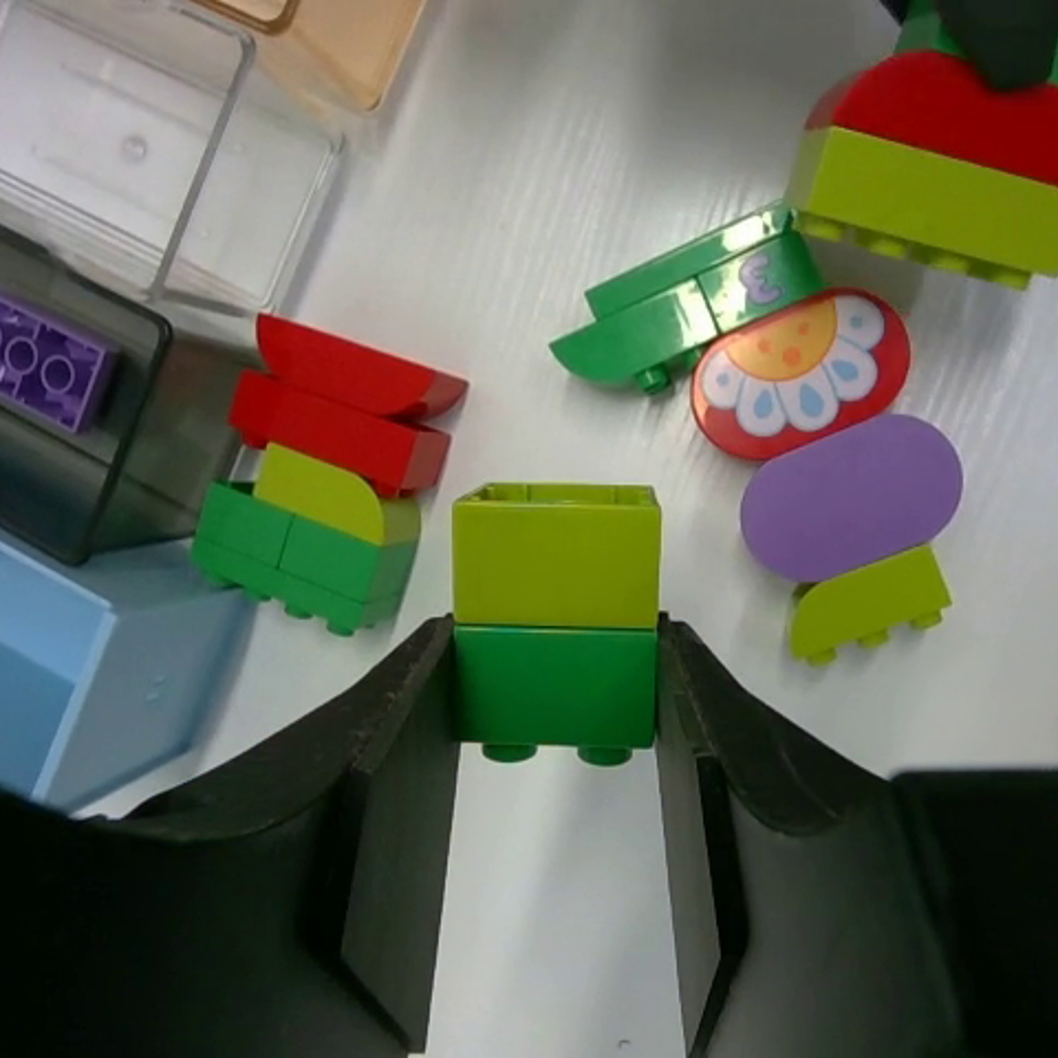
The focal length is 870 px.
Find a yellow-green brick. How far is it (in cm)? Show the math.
Pixel: (547, 556)
Endpoints: (455, 555), (660, 555)
Span in the image = 660 - 455 = 205 px
True span ~ 3.1 cm
Distance = focal length * true span / span in the image = 870 * 3.1 / 205 = 13.2 cm
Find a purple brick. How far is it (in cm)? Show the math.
Pixel: (865, 494)
Endpoints: (745, 541), (958, 457)
Span in the image = sqrt((958 - 745)**2 + (541 - 457)**2) = 229 px
True span ~ 6.3 cm
Distance = focal length * true span / span in the image = 870 * 6.3 / 229 = 23.9 cm
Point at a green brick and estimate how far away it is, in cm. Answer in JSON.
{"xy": [576, 688], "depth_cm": 13.4}
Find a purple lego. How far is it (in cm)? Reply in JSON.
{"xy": [7, 347], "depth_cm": 30.0}
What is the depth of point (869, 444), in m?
0.243
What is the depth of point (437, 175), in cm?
29.3
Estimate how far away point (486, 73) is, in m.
0.288
